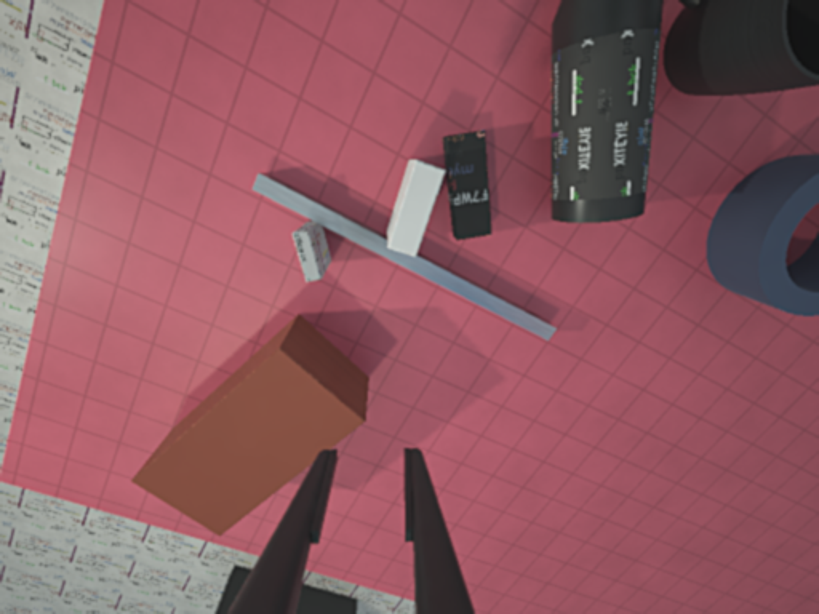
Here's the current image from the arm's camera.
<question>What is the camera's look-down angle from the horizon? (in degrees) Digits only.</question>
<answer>69</answer>
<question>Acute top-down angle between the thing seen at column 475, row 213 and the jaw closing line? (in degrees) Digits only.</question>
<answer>82</answer>
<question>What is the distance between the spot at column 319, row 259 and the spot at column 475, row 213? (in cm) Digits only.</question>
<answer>11.5</answer>
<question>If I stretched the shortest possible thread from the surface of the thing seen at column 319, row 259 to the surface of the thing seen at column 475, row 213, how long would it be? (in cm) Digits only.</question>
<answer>9.7</answer>
